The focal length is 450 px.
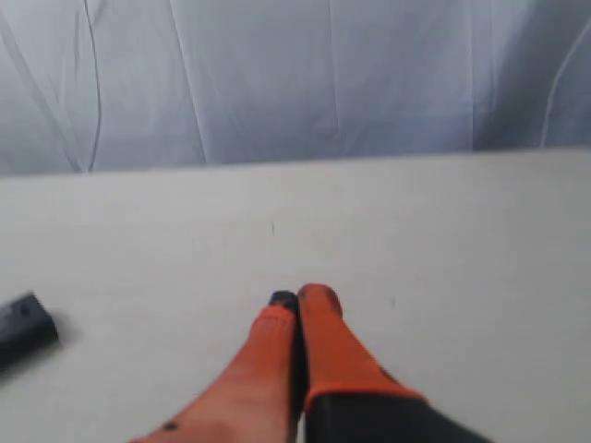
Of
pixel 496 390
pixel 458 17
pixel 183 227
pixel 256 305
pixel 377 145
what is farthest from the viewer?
pixel 377 145

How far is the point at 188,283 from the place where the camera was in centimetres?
46.6

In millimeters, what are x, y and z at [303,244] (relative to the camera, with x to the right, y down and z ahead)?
(10, 47, 509)

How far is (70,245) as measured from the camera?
1.798ft

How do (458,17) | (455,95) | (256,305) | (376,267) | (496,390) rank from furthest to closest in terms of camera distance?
1. (455,95)
2. (458,17)
3. (376,267)
4. (256,305)
5. (496,390)

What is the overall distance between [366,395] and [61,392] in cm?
37.0

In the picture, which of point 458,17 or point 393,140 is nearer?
point 458,17

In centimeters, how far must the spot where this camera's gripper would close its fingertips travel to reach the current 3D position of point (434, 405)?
25.0

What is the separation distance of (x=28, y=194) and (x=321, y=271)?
48.6 centimetres

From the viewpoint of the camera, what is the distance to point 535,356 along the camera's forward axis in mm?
351

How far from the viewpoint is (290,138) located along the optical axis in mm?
795

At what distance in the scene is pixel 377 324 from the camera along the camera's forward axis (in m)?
0.394

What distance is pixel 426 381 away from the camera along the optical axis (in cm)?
34.1

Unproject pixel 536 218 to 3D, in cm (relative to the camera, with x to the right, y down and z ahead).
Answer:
(27.0, 1.8, 51.0)

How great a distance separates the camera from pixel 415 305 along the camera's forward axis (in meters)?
0.409

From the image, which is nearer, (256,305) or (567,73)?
(256,305)

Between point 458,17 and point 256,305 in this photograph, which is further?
point 458,17

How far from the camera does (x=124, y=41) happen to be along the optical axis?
0.749 meters

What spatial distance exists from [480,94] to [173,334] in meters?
0.586

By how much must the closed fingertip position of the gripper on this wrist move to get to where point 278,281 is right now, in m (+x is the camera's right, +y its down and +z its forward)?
(-0.017, 0.046, 0.334)

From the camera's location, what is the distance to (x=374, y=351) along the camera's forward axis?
36.9 centimetres

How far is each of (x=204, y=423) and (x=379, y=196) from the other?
1.762 feet

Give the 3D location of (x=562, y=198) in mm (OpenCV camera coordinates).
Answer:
(316, -4, 541)

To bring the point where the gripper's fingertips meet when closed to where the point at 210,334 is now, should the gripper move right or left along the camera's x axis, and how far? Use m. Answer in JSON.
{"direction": "left", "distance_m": 0.076}

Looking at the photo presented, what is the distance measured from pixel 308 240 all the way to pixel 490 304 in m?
0.197

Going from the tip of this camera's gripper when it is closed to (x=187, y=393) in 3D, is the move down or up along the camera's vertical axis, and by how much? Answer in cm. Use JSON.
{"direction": "down", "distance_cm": 11.2}
